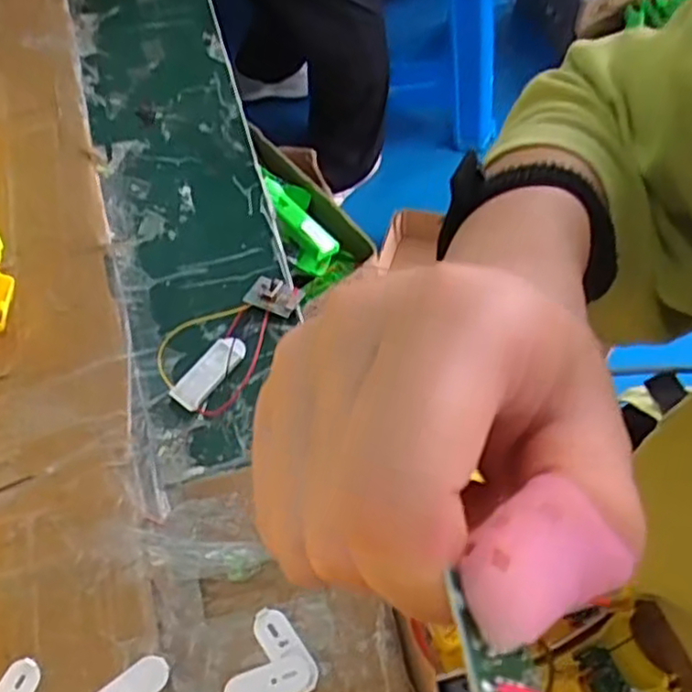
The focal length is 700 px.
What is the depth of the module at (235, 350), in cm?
47.1
